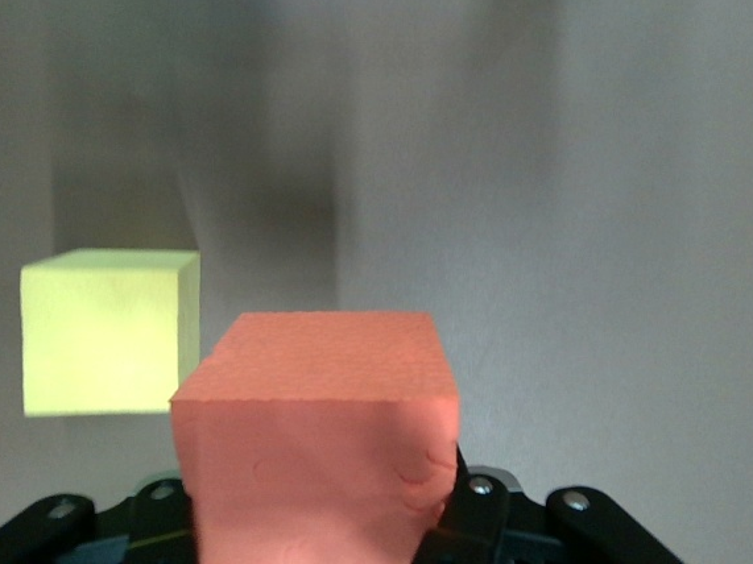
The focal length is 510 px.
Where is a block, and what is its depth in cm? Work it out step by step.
Location: (318, 419)
Edges: (174, 438), (456, 438)
Span in the image = 456 - 174 = 282 px
Actual span: about 6.1 cm
Depth = focal length * actual span / span in the image = 510 * 6.1 / 282 = 11.0 cm
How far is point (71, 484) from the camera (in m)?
0.273
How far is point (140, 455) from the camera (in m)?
0.275
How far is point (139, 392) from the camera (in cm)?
20.4
